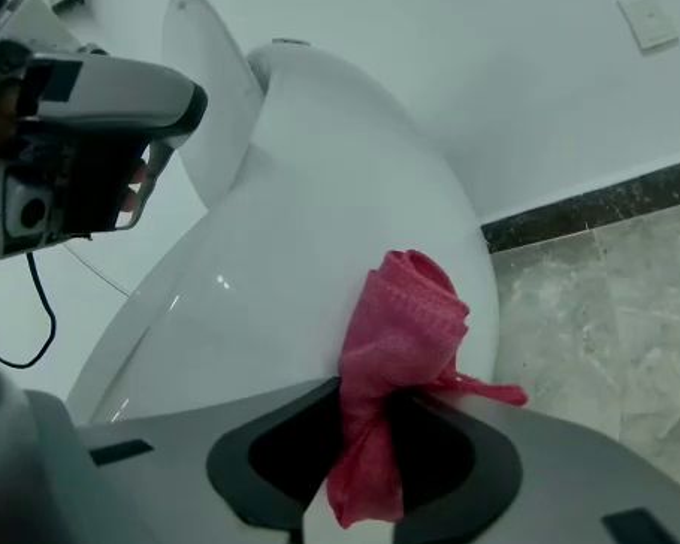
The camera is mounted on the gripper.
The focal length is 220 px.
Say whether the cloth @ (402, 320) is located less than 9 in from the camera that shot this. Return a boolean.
True
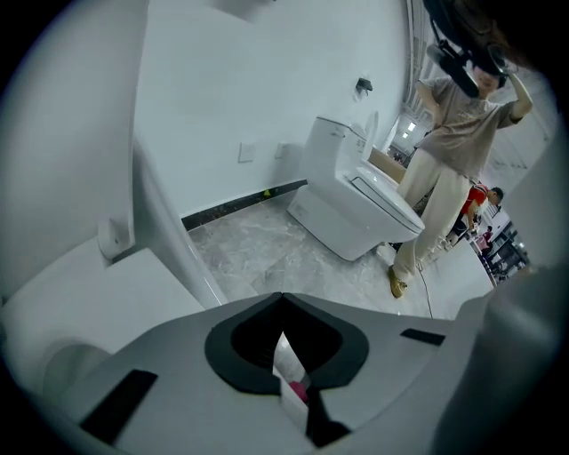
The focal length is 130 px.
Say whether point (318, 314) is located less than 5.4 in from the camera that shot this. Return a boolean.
True
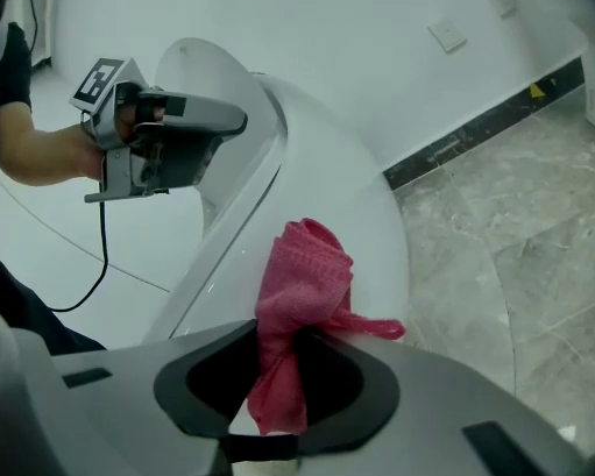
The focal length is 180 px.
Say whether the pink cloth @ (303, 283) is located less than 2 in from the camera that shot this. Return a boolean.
False
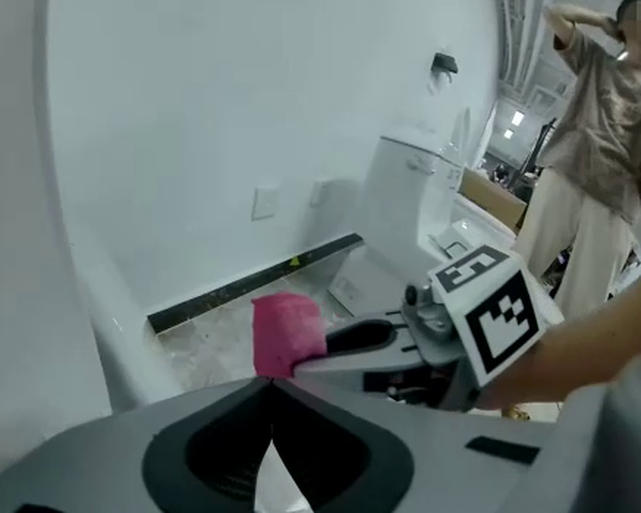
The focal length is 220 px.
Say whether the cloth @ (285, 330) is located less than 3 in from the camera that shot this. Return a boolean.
False
